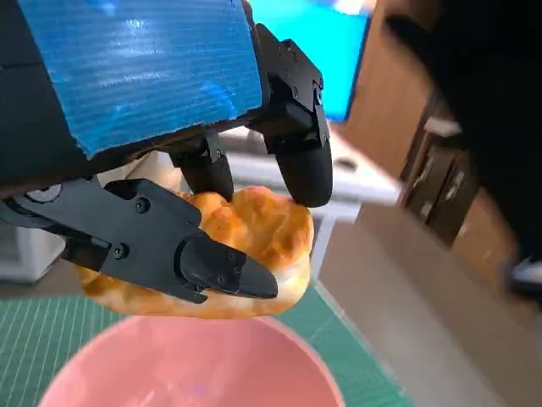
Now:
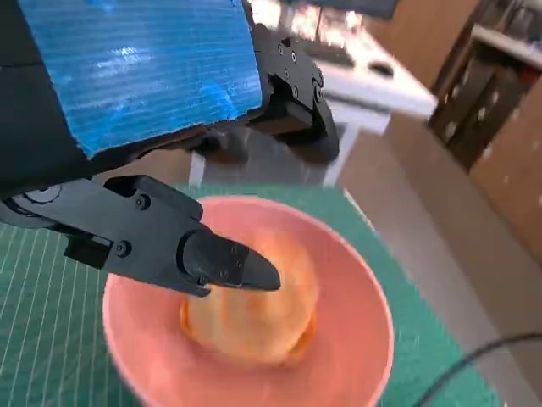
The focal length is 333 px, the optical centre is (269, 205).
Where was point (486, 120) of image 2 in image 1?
[455, 198]
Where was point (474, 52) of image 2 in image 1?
[433, 141]
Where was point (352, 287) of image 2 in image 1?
[313, 390]
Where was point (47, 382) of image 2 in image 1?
out of view
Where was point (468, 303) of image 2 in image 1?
[478, 391]
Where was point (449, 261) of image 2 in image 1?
[448, 344]
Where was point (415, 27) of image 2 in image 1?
[377, 123]
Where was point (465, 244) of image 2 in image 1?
[462, 323]
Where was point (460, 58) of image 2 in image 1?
[421, 146]
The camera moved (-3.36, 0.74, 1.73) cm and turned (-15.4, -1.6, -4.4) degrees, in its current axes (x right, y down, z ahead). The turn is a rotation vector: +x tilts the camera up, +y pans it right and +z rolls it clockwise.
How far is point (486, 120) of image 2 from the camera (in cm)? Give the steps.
Same point in image 1: (455, 198)
Lens distortion: small
Without the rotation = (455, 198) rotated by (15.4, 1.6, 4.4) degrees = (478, 121)
Shift in x = 478 − 486 = -8 px, too small to triangulate
Depth ≈ 213.6 cm
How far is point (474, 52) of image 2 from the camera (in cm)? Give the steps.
Same point in image 1: (433, 141)
Lens distortion: small
Without the rotation = (433, 141) rotated by (15.4, 1.6, 4.4) degrees = (469, 54)
Shift in x = 469 − 474 = -5 px, too small to triangulate
Depth ≈ 240.6 cm
